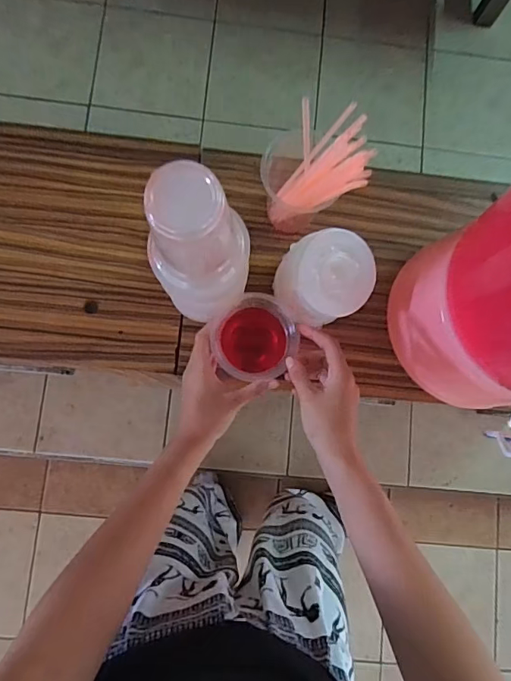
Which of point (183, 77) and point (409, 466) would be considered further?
point (183, 77)

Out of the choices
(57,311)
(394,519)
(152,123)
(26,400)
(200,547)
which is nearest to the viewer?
(394,519)

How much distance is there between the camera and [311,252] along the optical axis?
1.602 ft

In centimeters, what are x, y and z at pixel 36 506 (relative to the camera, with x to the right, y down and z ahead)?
(-57.0, 43.4, 123.2)

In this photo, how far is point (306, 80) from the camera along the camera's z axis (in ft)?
4.35

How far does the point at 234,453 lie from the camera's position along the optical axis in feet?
3.88

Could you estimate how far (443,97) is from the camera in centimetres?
139.3

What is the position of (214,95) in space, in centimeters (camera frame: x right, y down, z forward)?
(-11.4, -68.6, 132.3)

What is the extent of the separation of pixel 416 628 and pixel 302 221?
0.44m

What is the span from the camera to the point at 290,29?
136.0cm

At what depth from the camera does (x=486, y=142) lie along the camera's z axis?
1.34m

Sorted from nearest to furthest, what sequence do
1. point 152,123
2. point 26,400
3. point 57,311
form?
point 57,311 → point 26,400 → point 152,123

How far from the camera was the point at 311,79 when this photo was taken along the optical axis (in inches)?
52.18

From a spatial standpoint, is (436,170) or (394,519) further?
(436,170)

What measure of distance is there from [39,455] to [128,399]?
9.78 inches

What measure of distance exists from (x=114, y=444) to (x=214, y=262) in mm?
919

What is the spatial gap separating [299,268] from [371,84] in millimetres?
1068

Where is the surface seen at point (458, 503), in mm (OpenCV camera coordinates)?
(548, 442, 1278)

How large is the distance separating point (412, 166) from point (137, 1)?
0.91m

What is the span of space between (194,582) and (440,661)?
0.998 feet

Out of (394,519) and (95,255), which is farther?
(95,255)

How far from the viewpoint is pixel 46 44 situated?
4.298 ft

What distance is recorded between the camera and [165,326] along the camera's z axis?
0.58 m
